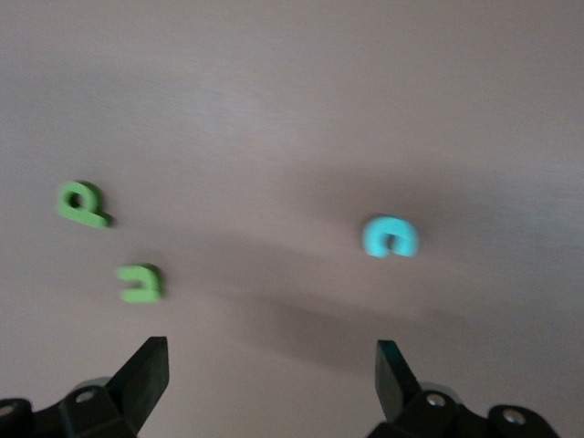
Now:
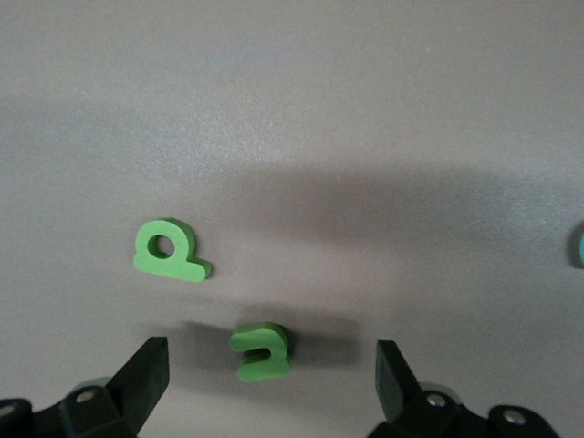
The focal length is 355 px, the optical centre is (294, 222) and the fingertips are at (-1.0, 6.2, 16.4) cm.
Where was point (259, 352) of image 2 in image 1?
[137, 283]
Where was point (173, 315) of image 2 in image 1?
[78, 249]
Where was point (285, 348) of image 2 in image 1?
[156, 282]
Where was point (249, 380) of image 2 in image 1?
[130, 301]
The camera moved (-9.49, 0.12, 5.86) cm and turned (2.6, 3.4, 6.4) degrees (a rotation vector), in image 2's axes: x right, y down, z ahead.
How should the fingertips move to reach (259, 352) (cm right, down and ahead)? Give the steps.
Same point in image 1: (137, 283)
Lens distortion: small
Corrected for the turn = (137, 283) rotated by (-2.6, -3.4, -6.4) degrees = (118, 321)
Parallax in x = 118 − 259 = -141 px
Pixels from centre = 118 − 294 = -176 px
Depth = (focal length × move right − pixels from centre × move ahead) ÷ parallax = (355 × (-9.49) − (-176) × 5.86) ÷ (-141) = (-3368.95 − (-1031.36)) ÷ (-141) = -2337.59 ÷ (-141) = 16.6 cm
Right of the camera = (x − centre x) × depth ÷ focal length = (259 − 294) × 16.6 ÷ 355 = -1.6 cm
Down from the camera = (y − centre y) × depth ÷ focal length = (352 − 222) × 16.6 ÷ 355 = 6.1 cm
Offset = (right, down, depth) − fingertips = (-1.6, 6.1, 16.6) − (-1.0, 6.2, 16.4) = (-0.6, -0.1, 0.2) cm
If I closed now, would that point be between the fingertips? yes
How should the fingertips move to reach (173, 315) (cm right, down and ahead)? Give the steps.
Same point in image 1: (78, 249)
Lens distortion: small
Corrected for the turn = (78, 249) rotated by (-2.6, -3.4, -6.4) degrees = (52, 293)
Parallax in x = 52 − 173 = -121 px
Pixels from centre = 52 − 294 = -242 px
Depth = (focal length × move right − pixels from centre × move ahead) ÷ parallax = (355 × (-9.49) − (-242) × 5.86) ÷ (-121) = (-3368.95 − (-1418.12)) ÷ (-121) = -1950.83 ÷ (-121) = 16.1 cm
Right of the camera = (x − centre x) × depth ÷ focal length = (173 − 294) × 16.1 ÷ 355 = -5.5 cm
Down from the camera = (y − centre y) × depth ÷ focal length = (315 − 222) × 16.1 ÷ 355 = 4.2 cm
Offset = (right, down, depth) − fingertips = (-5.5, 4.2, 16.1) − (-1.0, 6.2, 16.4) = (-4.5, -2.0, -0.3) cm
If I closed now, would that point be between the fingertips? no
